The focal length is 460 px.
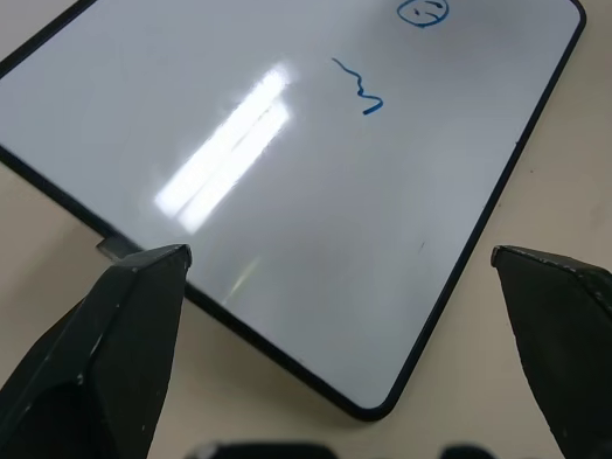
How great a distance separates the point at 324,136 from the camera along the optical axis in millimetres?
205

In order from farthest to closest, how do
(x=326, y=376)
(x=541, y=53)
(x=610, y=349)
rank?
(x=541, y=53), (x=326, y=376), (x=610, y=349)

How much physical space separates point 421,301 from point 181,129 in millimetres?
122

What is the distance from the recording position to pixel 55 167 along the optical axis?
0.162m

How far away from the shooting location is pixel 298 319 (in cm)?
17.9

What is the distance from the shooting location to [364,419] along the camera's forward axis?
0.584 feet

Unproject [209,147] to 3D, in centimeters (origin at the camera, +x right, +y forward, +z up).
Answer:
(-3.9, 18.5, 3.3)

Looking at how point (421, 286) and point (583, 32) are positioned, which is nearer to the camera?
point (421, 286)

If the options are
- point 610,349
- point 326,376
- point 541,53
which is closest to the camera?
point 610,349

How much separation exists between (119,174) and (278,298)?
75 millimetres

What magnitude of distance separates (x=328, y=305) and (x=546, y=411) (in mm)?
107

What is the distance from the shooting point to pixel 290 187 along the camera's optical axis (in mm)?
193

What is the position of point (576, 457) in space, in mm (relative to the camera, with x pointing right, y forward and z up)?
(44, 74, -37)

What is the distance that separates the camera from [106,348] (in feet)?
0.205

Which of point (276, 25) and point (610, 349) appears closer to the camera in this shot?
point (610, 349)

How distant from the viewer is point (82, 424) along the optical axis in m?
0.061

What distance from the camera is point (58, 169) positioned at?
16.3 cm

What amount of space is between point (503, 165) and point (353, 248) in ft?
0.320

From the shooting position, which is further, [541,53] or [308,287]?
[541,53]

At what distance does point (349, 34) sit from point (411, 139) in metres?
0.061

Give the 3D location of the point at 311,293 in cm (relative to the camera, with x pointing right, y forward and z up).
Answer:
(0.2, 18.3, -2.5)

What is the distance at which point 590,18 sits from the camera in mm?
290

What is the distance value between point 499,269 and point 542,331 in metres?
0.021
